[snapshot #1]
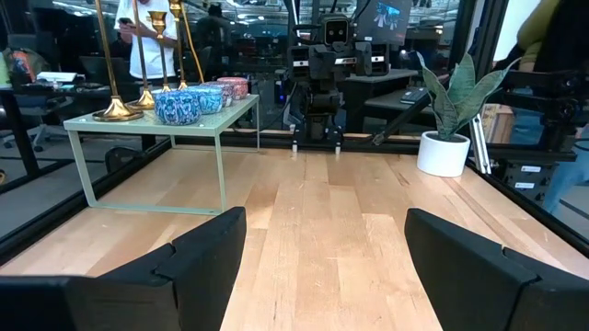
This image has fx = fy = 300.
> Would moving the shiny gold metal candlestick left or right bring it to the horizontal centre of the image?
Right.
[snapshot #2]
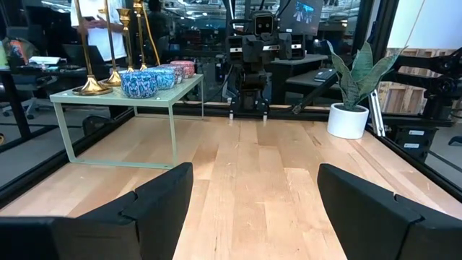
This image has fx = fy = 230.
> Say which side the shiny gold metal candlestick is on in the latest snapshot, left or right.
Left.
